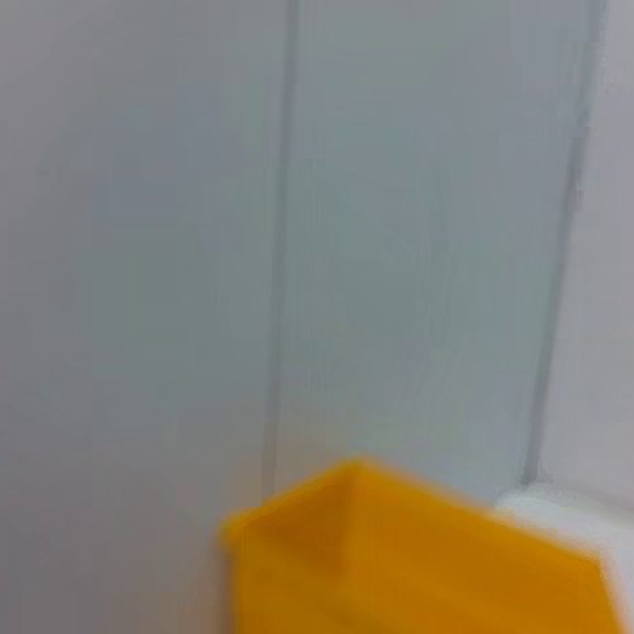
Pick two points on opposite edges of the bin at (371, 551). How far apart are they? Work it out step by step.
True span ≈ 21.3 cm
Edges: (226, 546), (569, 546)
Span in the image = 569 - 226 = 343 px
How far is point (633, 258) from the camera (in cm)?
73.9
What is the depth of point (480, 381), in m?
0.739
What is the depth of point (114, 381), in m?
0.433
